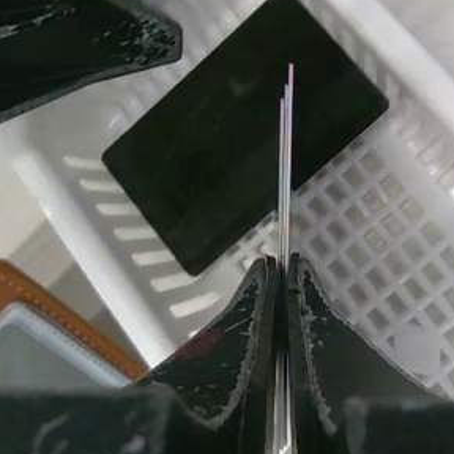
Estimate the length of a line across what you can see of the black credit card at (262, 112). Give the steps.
Real size ≈ 8.5 cm
Edge pixels: (145, 218), (337, 45)
Size in pixels = √((337 - 145)² + (218 - 45)²) = 258 px
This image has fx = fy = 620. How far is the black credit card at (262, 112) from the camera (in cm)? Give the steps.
Depth = focal length · real size / size in pixels = 620 · 8.5 / 258 = 20.4 cm
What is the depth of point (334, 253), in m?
0.197
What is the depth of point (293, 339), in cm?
9.4
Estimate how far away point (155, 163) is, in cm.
20.7
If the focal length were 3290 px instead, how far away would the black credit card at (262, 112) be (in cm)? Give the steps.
Depth = focal length · real size / size in pixels = 3290 · 8.5 / 258 = 108.4 cm
